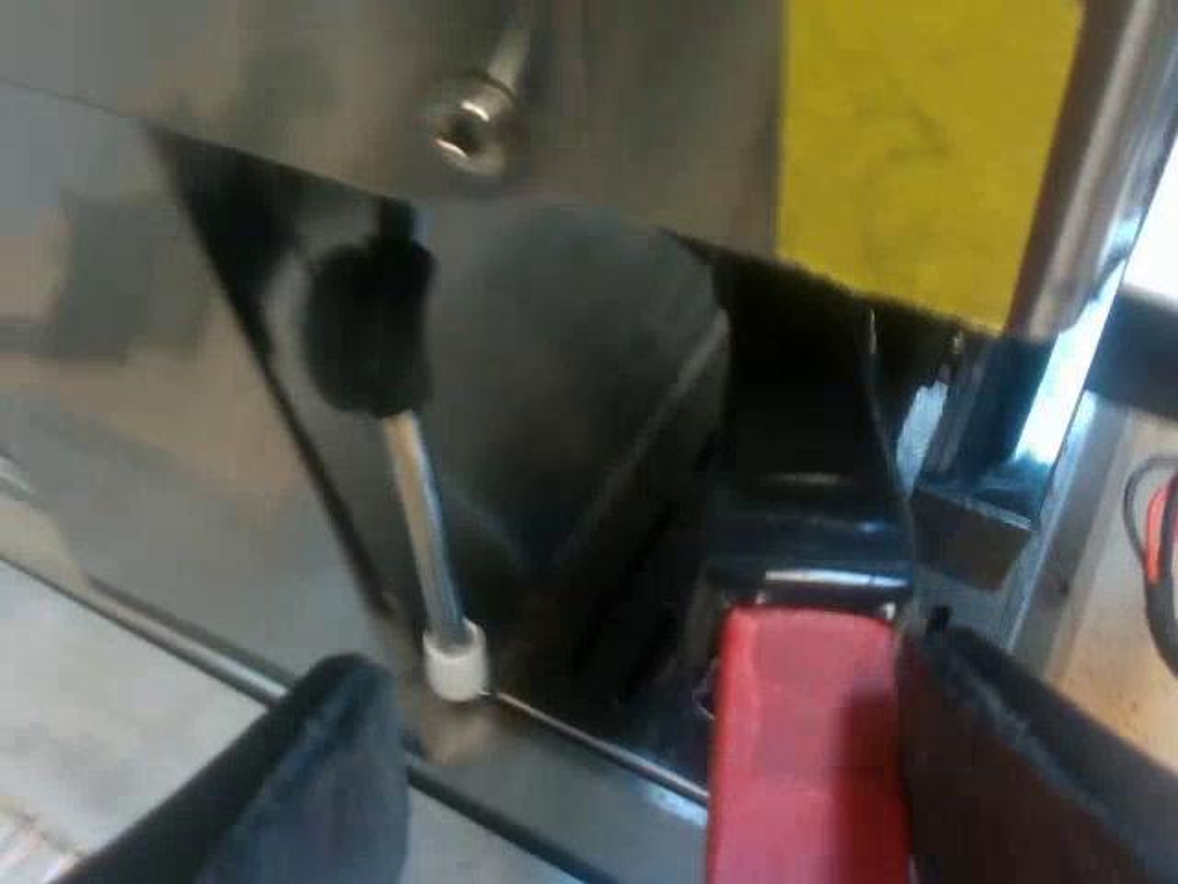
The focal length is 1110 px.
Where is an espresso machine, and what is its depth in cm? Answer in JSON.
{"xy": [610, 113], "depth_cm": 12.1}
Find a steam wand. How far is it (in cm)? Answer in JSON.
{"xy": [418, 535], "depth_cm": 23.0}
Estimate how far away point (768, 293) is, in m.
0.161
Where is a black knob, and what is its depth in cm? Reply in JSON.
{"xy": [370, 321], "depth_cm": 18.1}
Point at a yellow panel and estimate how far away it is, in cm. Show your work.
Pixel: (923, 131)
Edge pixels: (782, 152), (1043, 164)
Span in the image = sqrt((1043 - 782)**2 + (164 - 152)**2) = 261 px
Physical span ~ 2.5 cm
Distance = focal length * physical span / span in the image = 1110 * 2.5 / 261 = 10.6 cm
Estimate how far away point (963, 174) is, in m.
0.105
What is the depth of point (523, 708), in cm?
27.9
